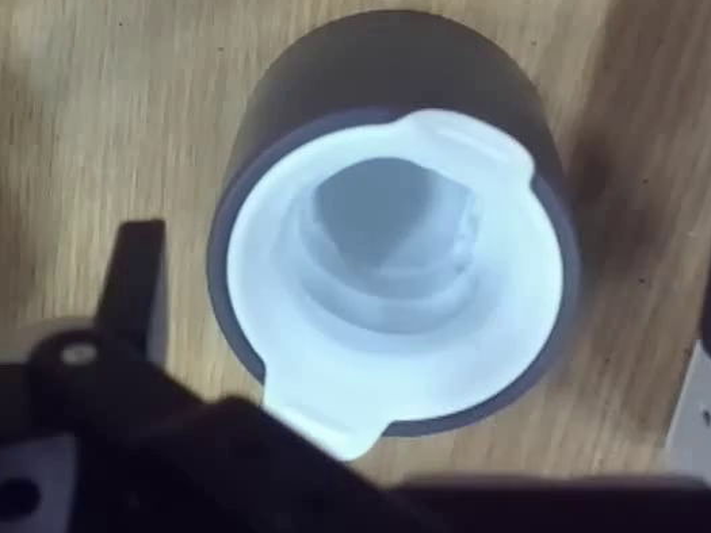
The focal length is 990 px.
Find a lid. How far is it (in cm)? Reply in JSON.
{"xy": [394, 240], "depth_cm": 29.2}
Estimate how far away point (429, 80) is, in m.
0.25
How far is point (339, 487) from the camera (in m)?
0.09
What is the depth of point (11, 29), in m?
0.32
